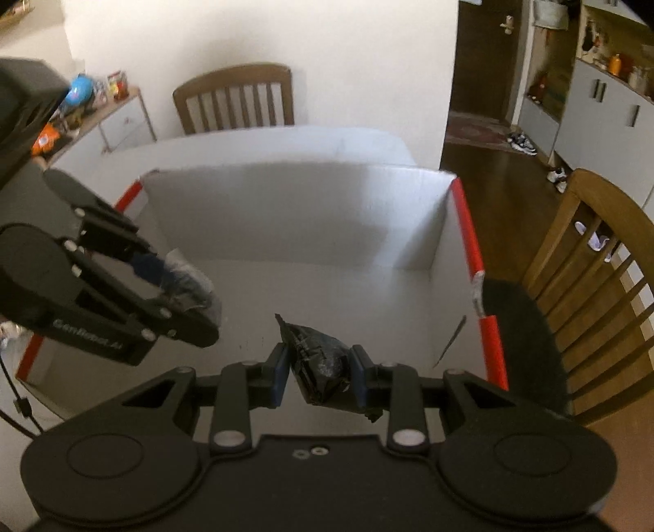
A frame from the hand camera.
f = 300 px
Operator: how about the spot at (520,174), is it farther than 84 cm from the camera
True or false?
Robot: true
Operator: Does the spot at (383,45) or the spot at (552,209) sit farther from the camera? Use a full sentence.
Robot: Depth comparison of the spot at (383,45) and the spot at (552,209): the farther is the spot at (552,209).
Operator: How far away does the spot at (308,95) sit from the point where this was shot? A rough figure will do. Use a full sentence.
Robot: The spot at (308,95) appears at a camera distance of 103 cm.
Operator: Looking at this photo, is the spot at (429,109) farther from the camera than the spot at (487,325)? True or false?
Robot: true
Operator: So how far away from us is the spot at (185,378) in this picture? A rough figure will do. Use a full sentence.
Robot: Looking through the camera, the spot at (185,378) is about 8 cm away.
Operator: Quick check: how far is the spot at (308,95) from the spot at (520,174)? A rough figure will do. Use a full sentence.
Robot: The spot at (308,95) and the spot at (520,174) sit about 167 cm from each other.
